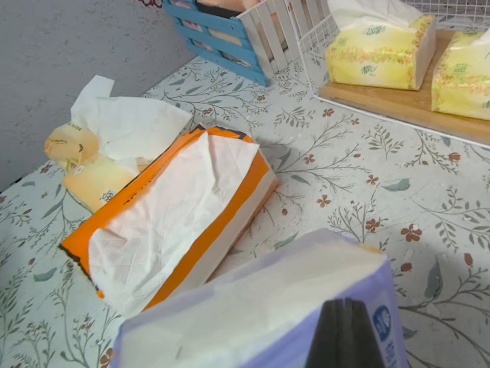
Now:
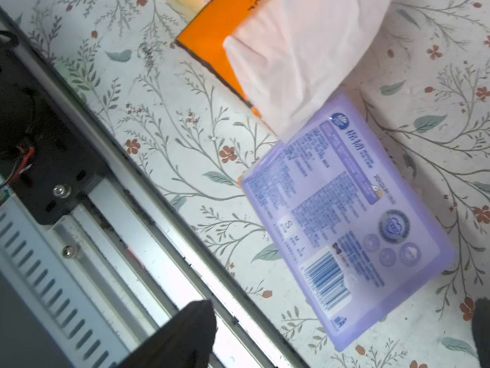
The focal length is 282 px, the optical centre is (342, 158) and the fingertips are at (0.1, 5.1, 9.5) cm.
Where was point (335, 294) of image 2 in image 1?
out of view
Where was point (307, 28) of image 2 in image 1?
[169, 205]
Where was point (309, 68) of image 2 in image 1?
[163, 239]
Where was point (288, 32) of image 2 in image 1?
[153, 213]
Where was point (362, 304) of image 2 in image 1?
out of view
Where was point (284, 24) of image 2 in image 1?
[152, 207]
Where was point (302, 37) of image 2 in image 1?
[163, 214]
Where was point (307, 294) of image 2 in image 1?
out of view
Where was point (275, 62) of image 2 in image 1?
[133, 241]
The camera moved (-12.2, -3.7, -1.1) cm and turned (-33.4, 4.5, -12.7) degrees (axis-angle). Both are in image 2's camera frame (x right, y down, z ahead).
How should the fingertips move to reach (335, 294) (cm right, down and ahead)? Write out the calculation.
Same point in image 1: out of view, so can't triangulate
Depth by eye ≈ 18.6 cm
Right of the camera ≈ -0.5 cm
Down from the camera ≈ 8.3 cm
Offset = (right, down, depth) - fingertips = (-0.5, 8.3, 18.6) - (0.1, 5.1, 9.5) = (-0.6, 3.2, 9.1) cm
Would closing now pinch that exact spot? no
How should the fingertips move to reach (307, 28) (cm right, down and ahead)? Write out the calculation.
Same point in image 1: (169, 205)
Lens distortion: small
With the camera's turn undone = (169, 205) rotated by (33.4, -4.5, 12.7) degrees = (125, -21)
Shift in x = 125 - 307 = -182 px
Pixels from centre = 125 - 342 = -217 px
Depth = (focal length * move right - pixels from centre * move ahead) / shift = (282 * (-12.2) - (-217) * (-1.1)) / (-182) = (-3440.4 - 238.7) / (-182) = -3679.1 / (-182) = 20.2 cm
Right of the camera ≈ -2.6 cm
Down from the camera ≈ -8.7 cm
Offset = (right, down, depth) - fingertips = (-2.6, -8.7, 20.2) - (0.1, 5.1, 9.5) = (-2.7, -13.8, 10.7) cm
Would closing now pinch that exact spot? no
